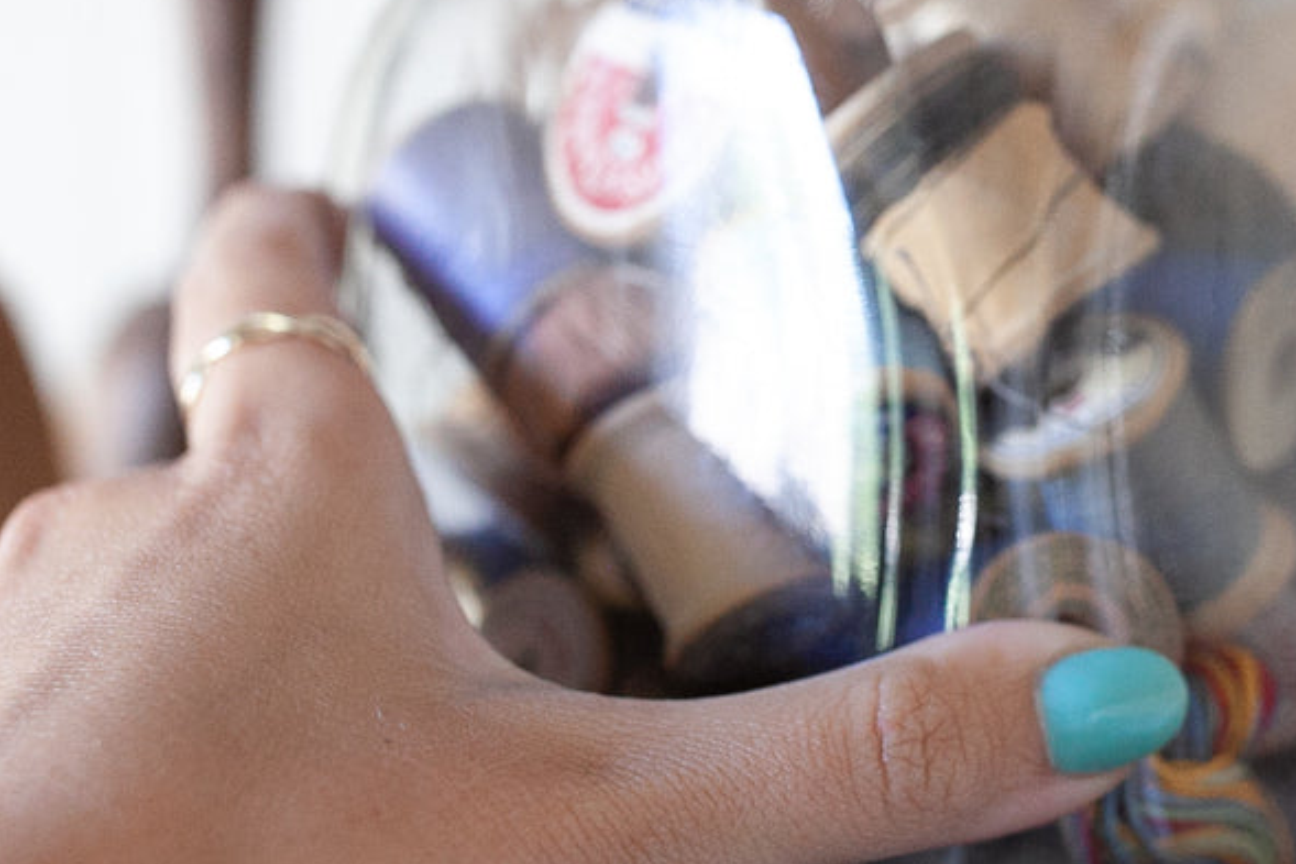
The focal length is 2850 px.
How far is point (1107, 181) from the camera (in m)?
0.330
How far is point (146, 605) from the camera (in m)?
0.300
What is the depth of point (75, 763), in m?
0.280
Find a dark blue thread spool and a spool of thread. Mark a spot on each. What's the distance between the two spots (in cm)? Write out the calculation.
Dark blue thread spool: at (515, 273), depth ~ 34.6 cm
Spool of thread: at (975, 203), depth ~ 32.4 cm
Gap across the image ~ 5.6 cm
Depth gap = 34.6 - 32.4 = 2.2 cm
Total distance = sqrt(gap across the image**2 + depth gap**2) = sqrt(5.6**2 + 2.2**2) = 6.0 cm
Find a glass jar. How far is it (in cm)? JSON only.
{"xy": [960, 289], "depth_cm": 32.3}
